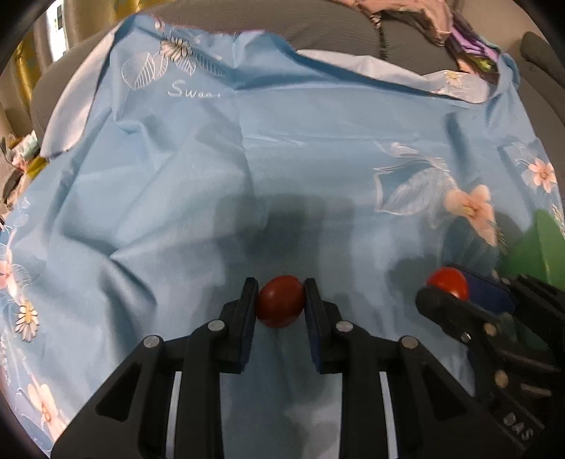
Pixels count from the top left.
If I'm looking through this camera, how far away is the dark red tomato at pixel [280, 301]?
Around 3.9 in.
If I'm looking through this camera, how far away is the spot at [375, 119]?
Around 10.0 in.
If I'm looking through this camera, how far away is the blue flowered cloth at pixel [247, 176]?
Around 6.1 in.
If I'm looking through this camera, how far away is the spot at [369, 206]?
Around 5.8 in.
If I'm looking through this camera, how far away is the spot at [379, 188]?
Around 5.8 in.
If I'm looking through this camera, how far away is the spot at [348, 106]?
Around 10.6 in.
